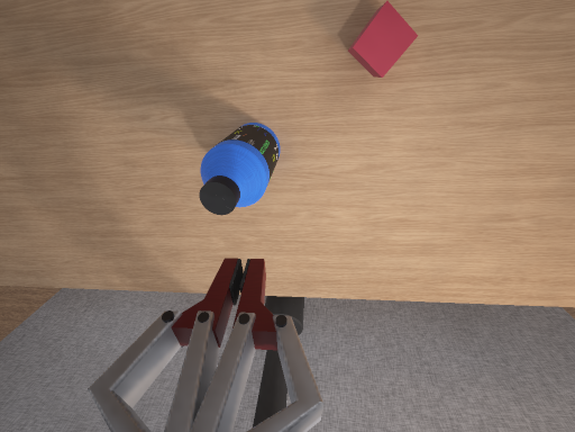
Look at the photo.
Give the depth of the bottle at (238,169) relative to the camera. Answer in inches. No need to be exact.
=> approx. 8 in
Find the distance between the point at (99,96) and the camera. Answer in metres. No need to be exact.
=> approx. 0.29 m
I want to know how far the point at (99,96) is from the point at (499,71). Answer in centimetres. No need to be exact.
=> approx. 45 cm
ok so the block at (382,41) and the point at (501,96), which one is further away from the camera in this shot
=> the point at (501,96)
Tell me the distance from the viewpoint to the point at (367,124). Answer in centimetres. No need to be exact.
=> approx. 27 cm
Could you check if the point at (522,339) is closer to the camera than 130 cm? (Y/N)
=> Y
